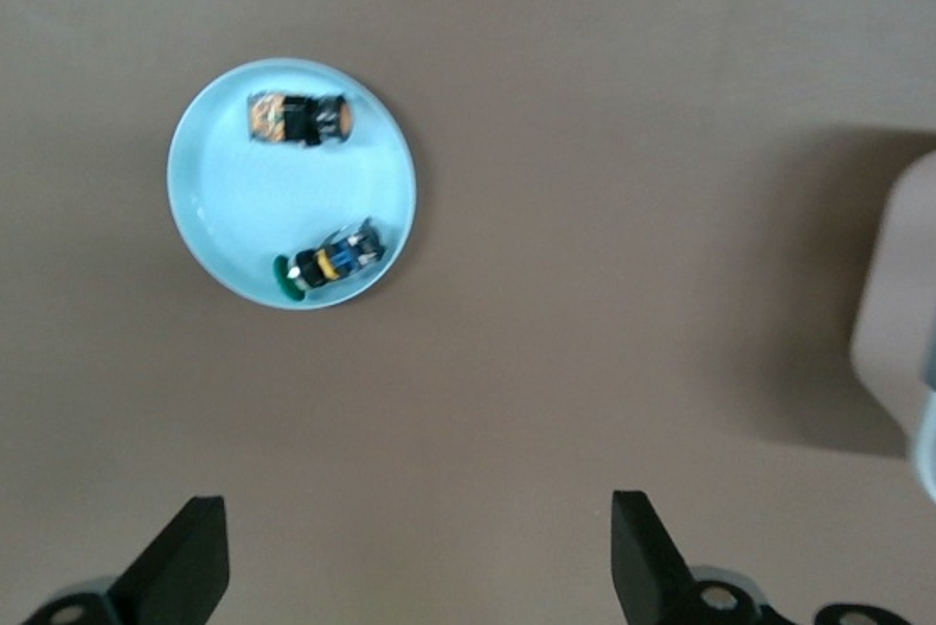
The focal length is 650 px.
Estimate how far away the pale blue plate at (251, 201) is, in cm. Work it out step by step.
True size ≈ 18.5 cm
Edges: (291, 59), (291, 309)
Apparent size = 309 - 59 = 250 px
Depth = focal length × true size / apparent size = 650 × 18.5 / 250 = 48.1 cm
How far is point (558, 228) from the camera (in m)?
0.493
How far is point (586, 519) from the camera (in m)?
0.556
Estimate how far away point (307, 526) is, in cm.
57.6
